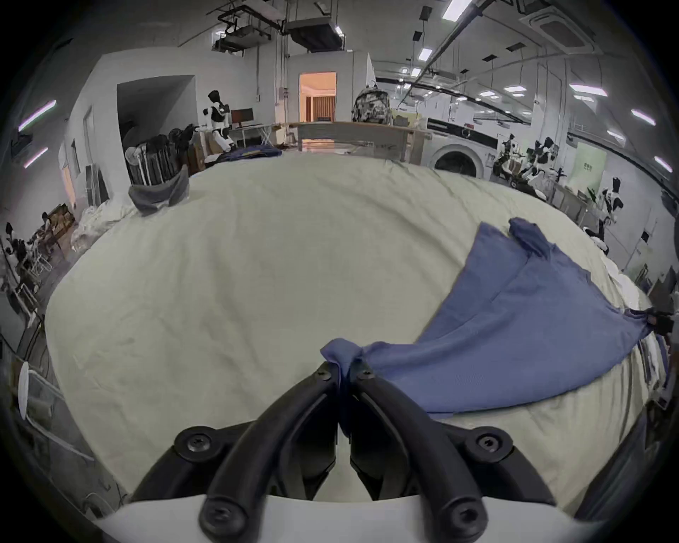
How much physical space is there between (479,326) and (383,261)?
14.0 cm

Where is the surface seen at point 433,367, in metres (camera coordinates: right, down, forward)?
(0.072, 0.073, 0.133)

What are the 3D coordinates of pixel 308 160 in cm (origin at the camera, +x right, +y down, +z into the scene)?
(-11.8, -42.8, 69.1)

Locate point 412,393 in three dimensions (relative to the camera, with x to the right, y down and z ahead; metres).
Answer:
(0.051, 0.086, 0.120)

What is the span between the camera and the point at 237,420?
113 mm

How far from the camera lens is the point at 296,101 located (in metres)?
4.60

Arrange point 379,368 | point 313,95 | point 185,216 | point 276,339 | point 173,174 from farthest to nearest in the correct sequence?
point 313,95 → point 173,174 → point 185,216 → point 276,339 → point 379,368

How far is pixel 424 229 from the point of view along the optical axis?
32.7 centimetres

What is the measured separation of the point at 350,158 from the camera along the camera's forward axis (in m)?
0.77

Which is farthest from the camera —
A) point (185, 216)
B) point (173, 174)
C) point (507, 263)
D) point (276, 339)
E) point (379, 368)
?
point (173, 174)

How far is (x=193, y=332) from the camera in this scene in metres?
0.16

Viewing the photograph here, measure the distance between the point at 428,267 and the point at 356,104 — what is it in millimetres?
1444

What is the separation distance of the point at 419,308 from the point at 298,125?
127.6cm

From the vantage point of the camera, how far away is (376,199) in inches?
15.97

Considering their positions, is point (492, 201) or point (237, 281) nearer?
point (237, 281)

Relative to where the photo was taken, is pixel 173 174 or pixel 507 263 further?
pixel 173 174

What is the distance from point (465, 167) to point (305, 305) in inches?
64.10

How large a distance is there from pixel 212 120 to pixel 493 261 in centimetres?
398.5

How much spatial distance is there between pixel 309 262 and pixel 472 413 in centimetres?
23.2

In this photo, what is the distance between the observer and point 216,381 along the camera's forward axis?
0.13m

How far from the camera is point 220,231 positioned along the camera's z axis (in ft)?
0.94

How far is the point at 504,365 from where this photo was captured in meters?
0.13

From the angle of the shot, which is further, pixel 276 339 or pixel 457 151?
pixel 457 151
